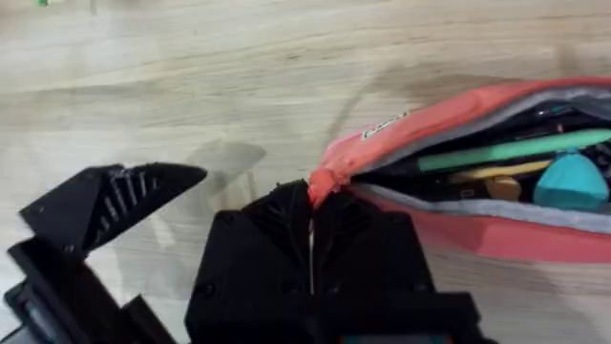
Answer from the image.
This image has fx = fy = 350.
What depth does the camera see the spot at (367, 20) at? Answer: Roughly 28.4 cm.
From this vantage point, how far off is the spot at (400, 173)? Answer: Roughly 25.3 cm.
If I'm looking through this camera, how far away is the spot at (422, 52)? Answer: Roughly 27.4 cm.
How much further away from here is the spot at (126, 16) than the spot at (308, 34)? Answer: Roughly 5.3 cm.
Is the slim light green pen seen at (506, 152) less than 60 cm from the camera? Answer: Yes.
